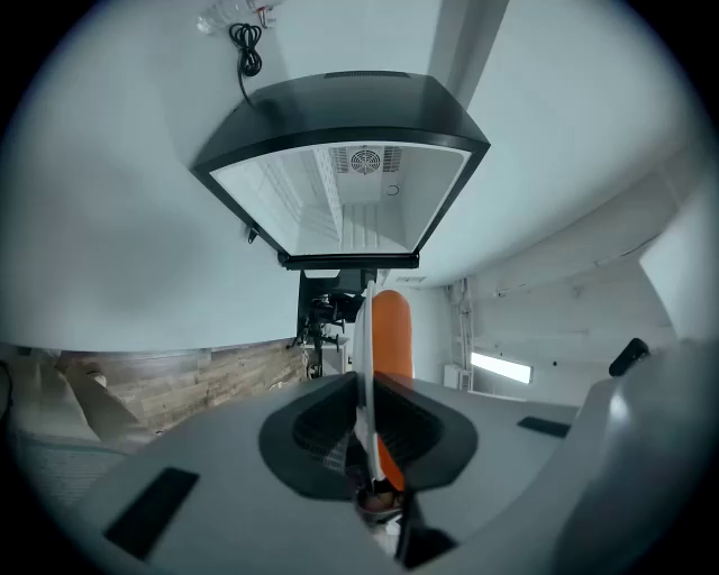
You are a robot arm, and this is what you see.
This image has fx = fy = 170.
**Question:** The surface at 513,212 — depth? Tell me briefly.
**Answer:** 88.0 cm, roughly.

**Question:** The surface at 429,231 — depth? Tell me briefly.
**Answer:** 42.7 cm, roughly.

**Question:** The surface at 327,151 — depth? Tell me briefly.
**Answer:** 30.2 cm, roughly.

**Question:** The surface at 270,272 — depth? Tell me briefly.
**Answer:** 54.9 cm, roughly.

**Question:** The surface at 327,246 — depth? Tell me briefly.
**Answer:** 56.6 cm, roughly.

